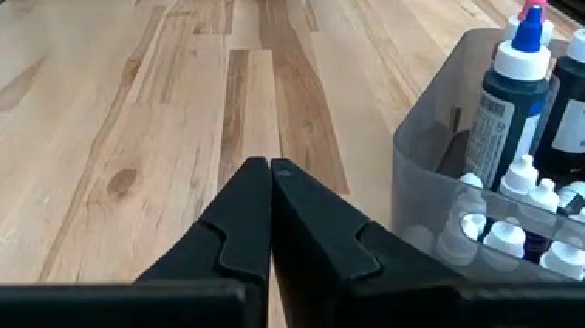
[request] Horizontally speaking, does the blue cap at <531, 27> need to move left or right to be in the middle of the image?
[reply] Left
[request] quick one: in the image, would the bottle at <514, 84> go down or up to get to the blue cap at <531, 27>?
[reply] Up
